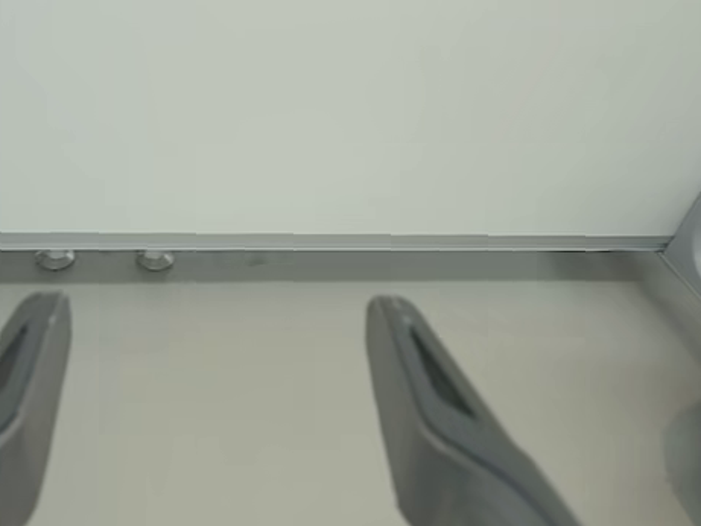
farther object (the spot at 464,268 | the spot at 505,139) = spot at 464,268
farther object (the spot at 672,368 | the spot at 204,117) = spot at 672,368
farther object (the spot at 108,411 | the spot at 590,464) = spot at 590,464
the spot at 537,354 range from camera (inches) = 31.1
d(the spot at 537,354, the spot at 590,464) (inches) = 5.1
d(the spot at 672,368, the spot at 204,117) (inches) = 21.3
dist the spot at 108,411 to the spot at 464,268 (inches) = 17.3
